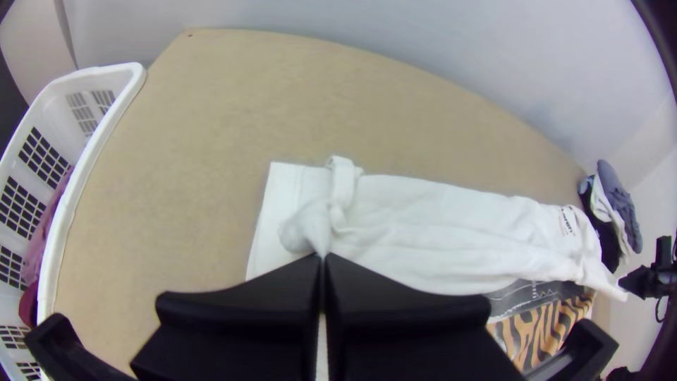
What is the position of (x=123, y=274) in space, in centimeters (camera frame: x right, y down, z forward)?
(-17.0, 6.8, 14.9)

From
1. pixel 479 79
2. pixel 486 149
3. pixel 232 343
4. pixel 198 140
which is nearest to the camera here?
pixel 232 343

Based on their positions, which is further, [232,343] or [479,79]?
[479,79]

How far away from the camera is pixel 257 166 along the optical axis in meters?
0.22

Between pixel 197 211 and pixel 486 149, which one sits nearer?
pixel 197 211

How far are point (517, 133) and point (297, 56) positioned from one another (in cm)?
44.1

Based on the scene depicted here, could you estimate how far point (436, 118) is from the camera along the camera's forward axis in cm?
30.5

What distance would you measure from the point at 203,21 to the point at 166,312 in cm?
45.3

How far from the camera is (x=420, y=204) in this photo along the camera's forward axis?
193 mm

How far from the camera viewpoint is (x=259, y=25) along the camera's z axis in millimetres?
325

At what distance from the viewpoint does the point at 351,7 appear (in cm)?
29.6

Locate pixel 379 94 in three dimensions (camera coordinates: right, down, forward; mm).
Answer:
(78, -134, 299)

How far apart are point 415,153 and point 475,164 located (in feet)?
0.34

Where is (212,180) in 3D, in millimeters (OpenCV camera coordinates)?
(-98, -13, 204)

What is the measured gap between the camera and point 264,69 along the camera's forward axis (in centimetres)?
28.1

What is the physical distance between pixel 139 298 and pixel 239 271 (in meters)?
0.10

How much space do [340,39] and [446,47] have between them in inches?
7.57

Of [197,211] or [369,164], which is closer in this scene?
[197,211]

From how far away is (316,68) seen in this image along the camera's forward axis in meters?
0.30

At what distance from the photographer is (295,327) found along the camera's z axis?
0.135ft

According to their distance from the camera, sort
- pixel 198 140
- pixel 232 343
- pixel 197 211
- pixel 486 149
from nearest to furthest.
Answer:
pixel 232 343 < pixel 197 211 < pixel 198 140 < pixel 486 149

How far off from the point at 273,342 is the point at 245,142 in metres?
0.21

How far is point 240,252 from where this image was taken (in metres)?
0.18
